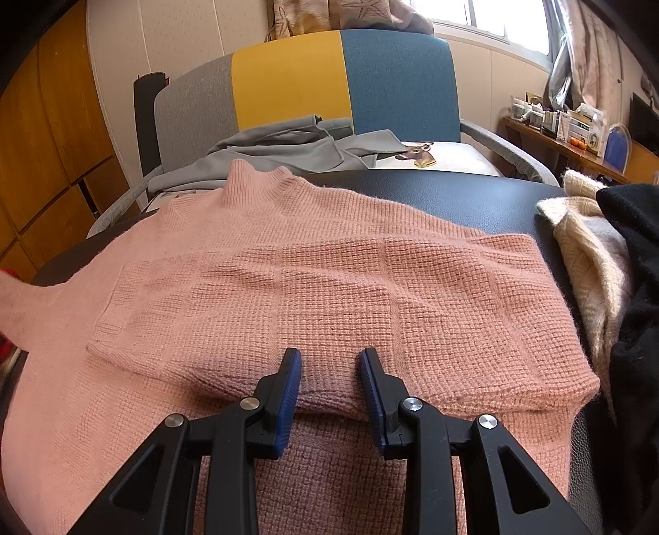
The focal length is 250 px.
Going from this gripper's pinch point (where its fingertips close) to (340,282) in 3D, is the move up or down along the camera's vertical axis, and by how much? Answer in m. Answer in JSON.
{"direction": "up", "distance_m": 0.040}

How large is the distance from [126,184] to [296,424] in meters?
1.61

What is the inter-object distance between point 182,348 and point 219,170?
0.61m

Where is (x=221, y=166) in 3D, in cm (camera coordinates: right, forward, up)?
(-28.9, 58.8, 33.0)

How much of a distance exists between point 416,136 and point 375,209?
0.67m

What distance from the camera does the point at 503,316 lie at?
12.2 cm

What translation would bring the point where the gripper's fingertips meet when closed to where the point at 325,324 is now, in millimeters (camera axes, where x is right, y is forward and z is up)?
(-2, 4, 18)

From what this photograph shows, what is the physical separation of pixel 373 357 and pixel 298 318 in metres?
0.05

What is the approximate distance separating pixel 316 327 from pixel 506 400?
10.4cm

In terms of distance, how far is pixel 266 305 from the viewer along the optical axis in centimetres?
14.7

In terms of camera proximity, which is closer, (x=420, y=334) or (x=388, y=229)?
(x=420, y=334)

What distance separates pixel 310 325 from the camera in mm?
134

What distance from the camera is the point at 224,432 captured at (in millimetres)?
62

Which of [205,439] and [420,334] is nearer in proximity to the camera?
[205,439]

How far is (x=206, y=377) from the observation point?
4.42 inches

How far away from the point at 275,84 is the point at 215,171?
356 millimetres

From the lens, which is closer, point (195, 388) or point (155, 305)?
point (195, 388)

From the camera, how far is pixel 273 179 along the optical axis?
29.0cm

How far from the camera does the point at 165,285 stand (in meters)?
0.17

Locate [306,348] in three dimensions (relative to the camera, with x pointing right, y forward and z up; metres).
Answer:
(-0.011, 0.124, -0.030)

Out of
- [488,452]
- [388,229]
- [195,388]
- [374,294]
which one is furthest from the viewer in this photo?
[388,229]

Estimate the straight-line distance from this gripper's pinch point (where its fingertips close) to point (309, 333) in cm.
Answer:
1.7

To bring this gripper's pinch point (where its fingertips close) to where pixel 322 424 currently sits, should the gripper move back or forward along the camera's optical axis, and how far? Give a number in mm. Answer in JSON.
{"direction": "back", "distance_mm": 26}

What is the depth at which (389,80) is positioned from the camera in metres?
0.57

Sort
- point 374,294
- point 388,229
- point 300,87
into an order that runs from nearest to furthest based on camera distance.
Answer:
point 374,294, point 388,229, point 300,87

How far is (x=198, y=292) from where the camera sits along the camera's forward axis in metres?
0.16

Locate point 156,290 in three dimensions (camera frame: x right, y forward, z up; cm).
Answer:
(-13.6, 16.9, -0.1)
